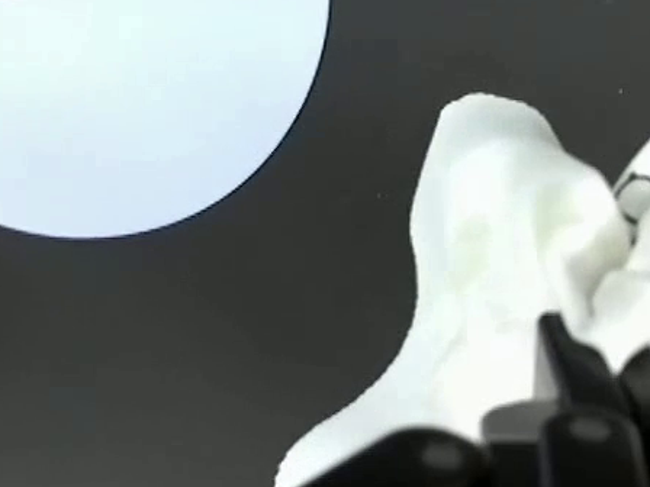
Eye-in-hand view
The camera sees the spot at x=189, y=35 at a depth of 49.6 cm.
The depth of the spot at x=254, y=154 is 51.4 cm.
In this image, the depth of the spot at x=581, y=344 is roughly 15.3 cm.
